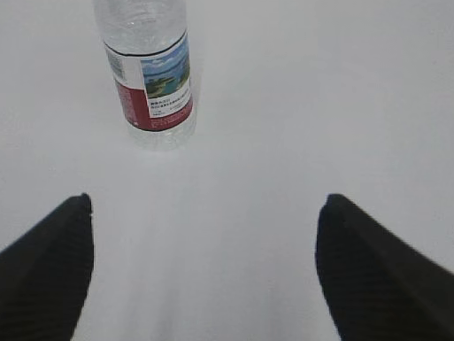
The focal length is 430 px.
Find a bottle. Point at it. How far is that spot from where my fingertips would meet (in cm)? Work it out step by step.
Where the fingertips would meet: pixel (202, 210), depth: about 12.1 cm
Bottle: pixel (138, 2), depth: about 27.6 cm
Ahead = object depth - fingertip depth = 27.6 - 12.1 = 15.5 cm
Right of the fingertips: about -4.2 cm
Down from the fingertips: about -10.0 cm
Straight-line distance = sqrt(ahead^2 + right^2 + down^2) = sqrt(15.5^2 + (-4.2)^2 + (-10.0)^2) = 18.9 cm
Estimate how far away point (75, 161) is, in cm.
38.7
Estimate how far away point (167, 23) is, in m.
0.290
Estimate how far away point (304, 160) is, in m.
0.385
